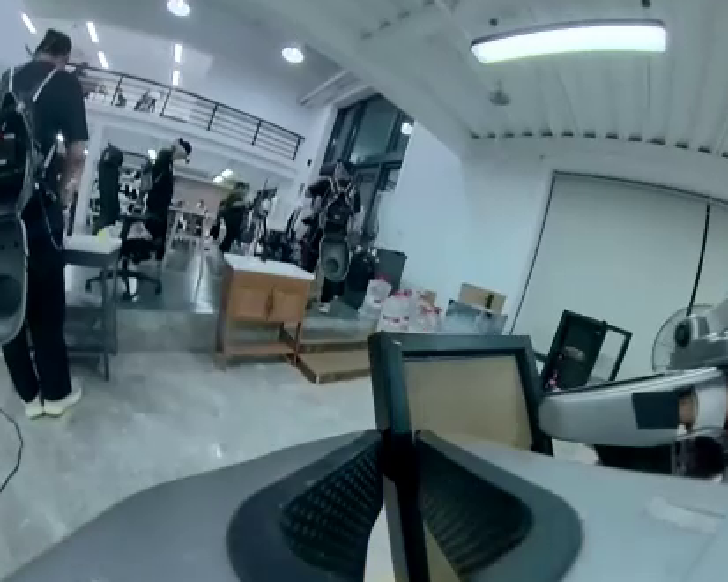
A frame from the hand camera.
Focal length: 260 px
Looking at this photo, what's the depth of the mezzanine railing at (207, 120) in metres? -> 5.15
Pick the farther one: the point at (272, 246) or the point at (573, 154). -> point at (272, 246)
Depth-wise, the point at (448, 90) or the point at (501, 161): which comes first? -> point at (448, 90)
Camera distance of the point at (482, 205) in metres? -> 3.18
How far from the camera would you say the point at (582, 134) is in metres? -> 2.09
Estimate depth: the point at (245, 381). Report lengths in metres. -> 1.79
